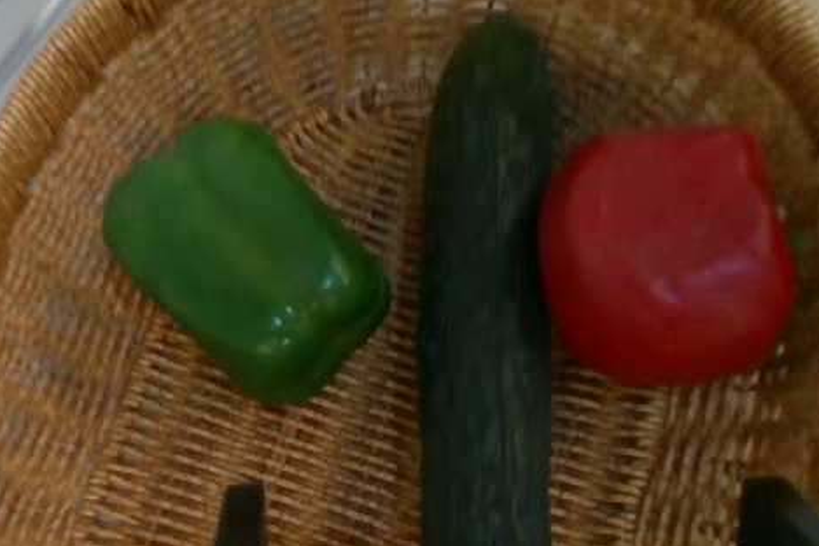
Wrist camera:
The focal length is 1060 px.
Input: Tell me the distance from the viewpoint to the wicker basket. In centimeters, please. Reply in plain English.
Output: It's about 34.3 cm away.
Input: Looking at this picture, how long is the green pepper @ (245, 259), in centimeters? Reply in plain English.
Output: It measures roughly 8.6 cm.
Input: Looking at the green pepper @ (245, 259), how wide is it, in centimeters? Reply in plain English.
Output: I'd say 5.7 cm.
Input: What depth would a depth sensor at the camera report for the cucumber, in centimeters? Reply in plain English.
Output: It's about 30.1 cm away.
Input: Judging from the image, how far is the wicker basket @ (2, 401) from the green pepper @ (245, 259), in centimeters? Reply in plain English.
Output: ~9.8 cm
